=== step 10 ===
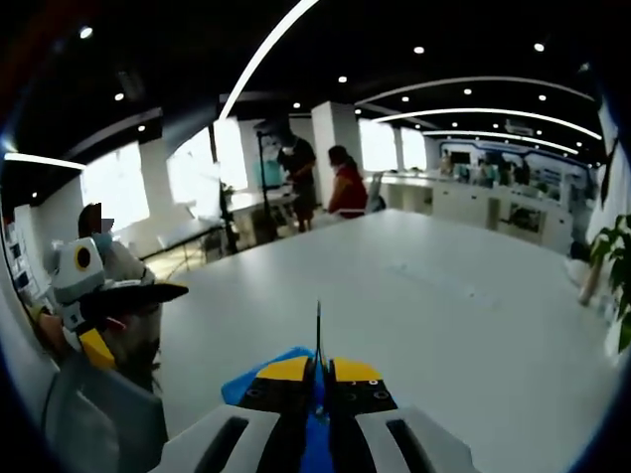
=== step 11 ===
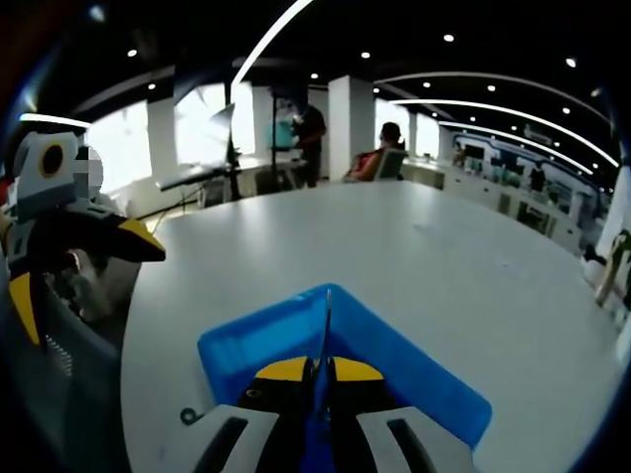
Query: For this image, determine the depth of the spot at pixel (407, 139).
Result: The spot at pixel (407, 139) sits about 482.8 cm away.
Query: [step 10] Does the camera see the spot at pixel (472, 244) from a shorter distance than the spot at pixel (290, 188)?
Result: yes
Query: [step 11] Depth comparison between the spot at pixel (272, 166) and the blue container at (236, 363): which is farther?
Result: The spot at pixel (272, 166).
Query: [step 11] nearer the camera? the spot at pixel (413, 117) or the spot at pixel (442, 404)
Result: Pretty sure it's the spot at pixel (442, 404).
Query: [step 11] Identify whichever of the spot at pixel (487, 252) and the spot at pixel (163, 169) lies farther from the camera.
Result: Looks like the spot at pixel (163, 169).
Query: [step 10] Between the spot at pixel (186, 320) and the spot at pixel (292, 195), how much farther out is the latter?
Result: The gap is 191.1 cm.
